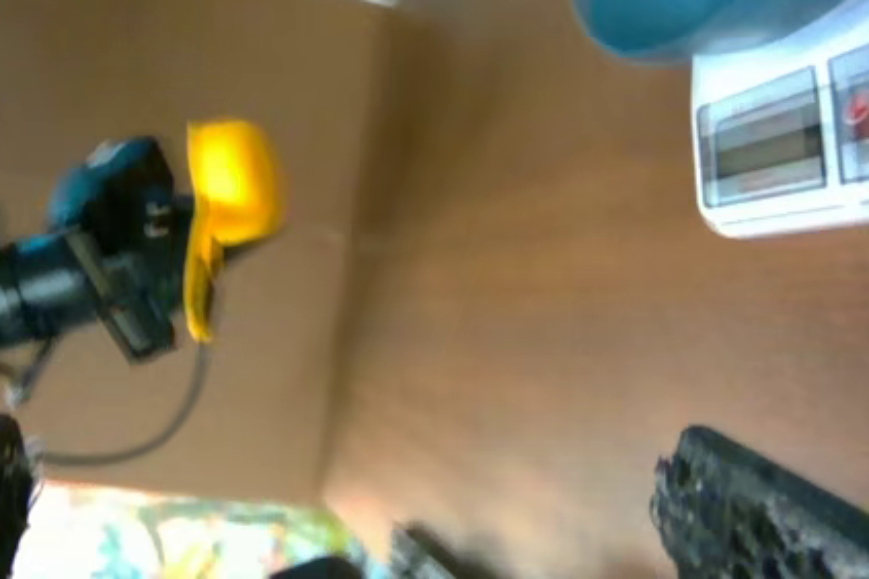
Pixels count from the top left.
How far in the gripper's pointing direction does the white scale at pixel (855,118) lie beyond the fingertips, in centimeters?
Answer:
19.8 centimeters more.
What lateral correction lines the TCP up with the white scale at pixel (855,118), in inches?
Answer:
That's 8.2 inches to the right.
